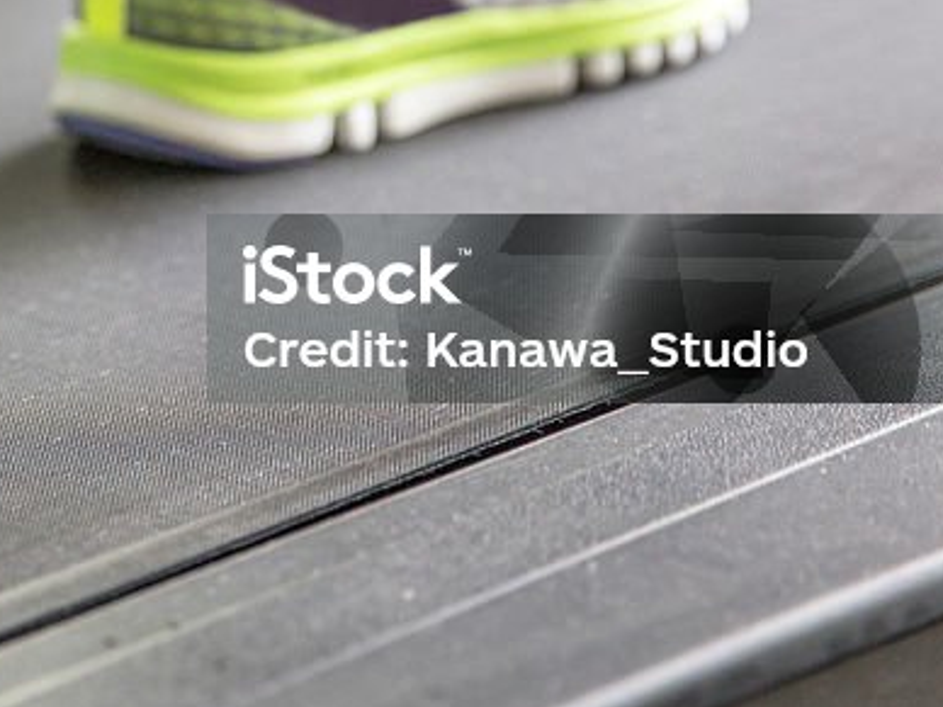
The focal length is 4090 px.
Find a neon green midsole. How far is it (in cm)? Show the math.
Pixel: (402, 49)
Edge pixels: (69, 74), (747, 1)
Apparent size = √((747 - 69)² + (74 - 1)²) = 682 px
True size ≈ 23.7 cm
Distance from the camera = focal length × true size / apparent size = 4090 × 23.7 / 682 = 142.1 cm
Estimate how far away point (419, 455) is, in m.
1.204
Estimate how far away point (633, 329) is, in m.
1.270
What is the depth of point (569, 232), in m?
1.341
